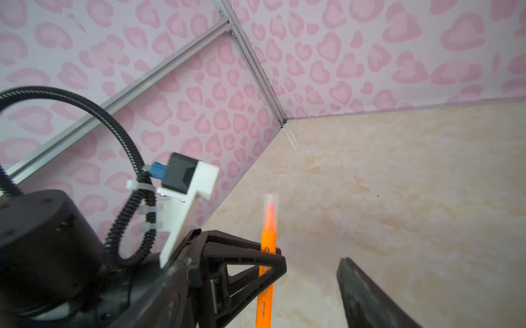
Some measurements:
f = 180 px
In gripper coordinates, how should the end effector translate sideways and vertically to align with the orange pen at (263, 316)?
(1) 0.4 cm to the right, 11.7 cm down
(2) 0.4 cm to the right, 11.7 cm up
(1) 0.4 cm to the right, 11.7 cm down

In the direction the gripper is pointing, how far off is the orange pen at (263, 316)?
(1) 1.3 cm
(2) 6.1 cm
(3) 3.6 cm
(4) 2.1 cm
(3) 3.6 cm

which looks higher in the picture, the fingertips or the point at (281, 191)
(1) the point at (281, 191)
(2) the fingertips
(1) the point at (281, 191)

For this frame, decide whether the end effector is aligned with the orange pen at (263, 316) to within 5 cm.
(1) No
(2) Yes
(1) No

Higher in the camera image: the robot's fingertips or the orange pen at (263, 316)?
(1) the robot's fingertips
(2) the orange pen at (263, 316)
(1) the robot's fingertips

